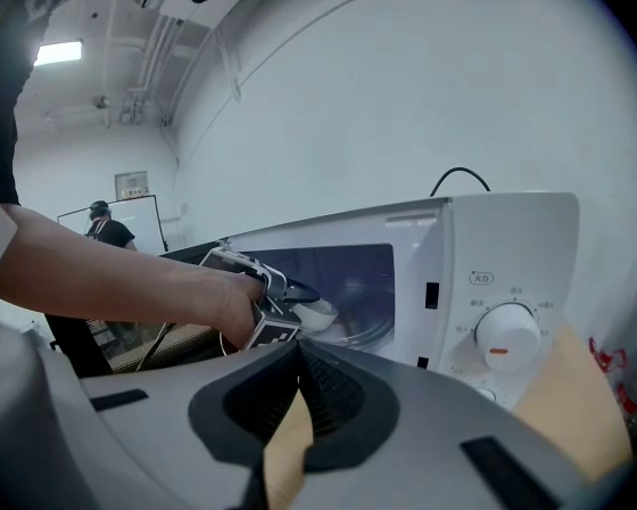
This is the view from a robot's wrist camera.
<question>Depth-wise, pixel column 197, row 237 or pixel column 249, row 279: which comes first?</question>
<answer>pixel column 249, row 279</answer>
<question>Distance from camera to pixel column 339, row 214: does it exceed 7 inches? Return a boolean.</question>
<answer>false</answer>
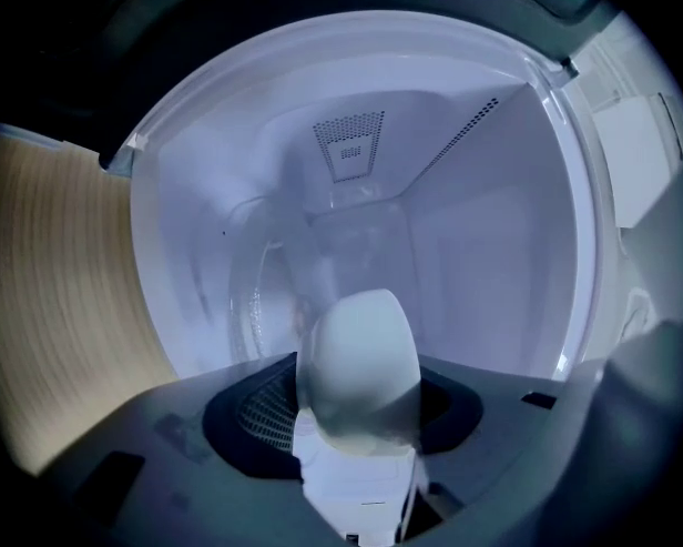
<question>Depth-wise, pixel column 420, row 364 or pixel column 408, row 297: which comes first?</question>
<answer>pixel column 420, row 364</answer>
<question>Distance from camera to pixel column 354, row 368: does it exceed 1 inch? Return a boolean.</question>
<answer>true</answer>
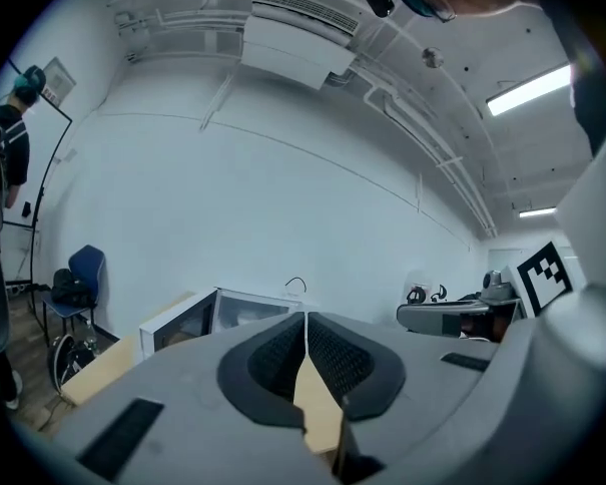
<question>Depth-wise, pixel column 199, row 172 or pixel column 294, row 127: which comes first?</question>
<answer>pixel column 199, row 172</answer>
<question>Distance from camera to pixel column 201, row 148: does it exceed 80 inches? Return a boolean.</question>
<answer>false</answer>
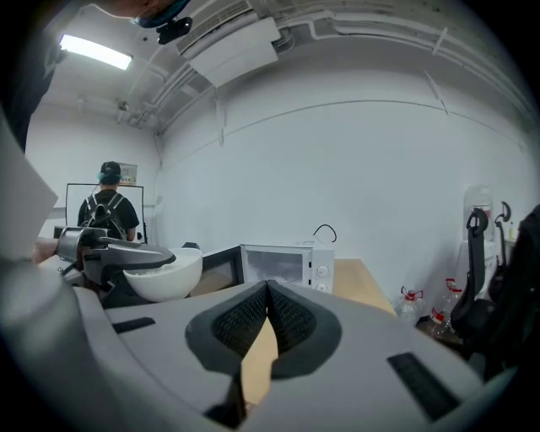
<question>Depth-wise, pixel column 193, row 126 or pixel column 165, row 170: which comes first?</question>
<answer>pixel column 193, row 126</answer>
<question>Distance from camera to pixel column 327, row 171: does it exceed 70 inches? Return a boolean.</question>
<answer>false</answer>
